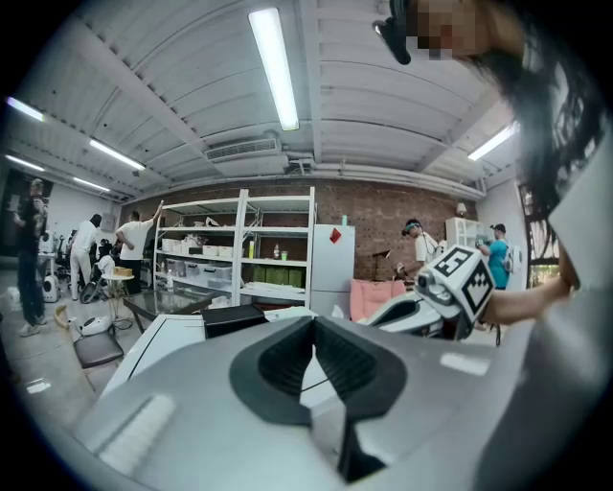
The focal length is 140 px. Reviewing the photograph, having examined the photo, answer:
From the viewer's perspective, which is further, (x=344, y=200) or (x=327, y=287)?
(x=344, y=200)

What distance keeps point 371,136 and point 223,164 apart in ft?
8.127

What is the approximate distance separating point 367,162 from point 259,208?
2.196 meters

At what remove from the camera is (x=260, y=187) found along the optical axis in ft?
8.675

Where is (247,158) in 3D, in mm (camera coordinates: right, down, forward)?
(-1019, -1420, 2075)

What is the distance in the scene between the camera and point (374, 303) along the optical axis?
150.8 centimetres

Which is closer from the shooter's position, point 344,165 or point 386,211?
point 344,165

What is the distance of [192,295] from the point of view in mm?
1168

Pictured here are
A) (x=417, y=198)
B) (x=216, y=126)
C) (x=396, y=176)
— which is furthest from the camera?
(x=417, y=198)

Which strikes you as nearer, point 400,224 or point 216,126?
point 216,126

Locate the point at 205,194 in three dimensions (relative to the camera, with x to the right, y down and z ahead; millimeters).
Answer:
(-2330, -1136, 2742)

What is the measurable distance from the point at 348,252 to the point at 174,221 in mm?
3923

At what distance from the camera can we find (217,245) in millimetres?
2506

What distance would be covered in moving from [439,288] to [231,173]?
3.180 m

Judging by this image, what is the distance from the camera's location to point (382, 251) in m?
2.188

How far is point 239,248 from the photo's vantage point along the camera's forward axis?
186.3 centimetres

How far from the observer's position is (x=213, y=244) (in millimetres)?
2498

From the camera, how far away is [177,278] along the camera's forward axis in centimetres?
193.8

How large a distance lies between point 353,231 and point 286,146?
1.829 metres

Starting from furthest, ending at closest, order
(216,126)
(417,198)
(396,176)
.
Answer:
(417,198) → (396,176) → (216,126)

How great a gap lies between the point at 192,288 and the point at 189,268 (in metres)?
0.336

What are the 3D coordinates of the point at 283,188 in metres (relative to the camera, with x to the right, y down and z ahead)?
(-0.498, -1.066, 2.606)

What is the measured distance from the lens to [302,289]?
1.959 m
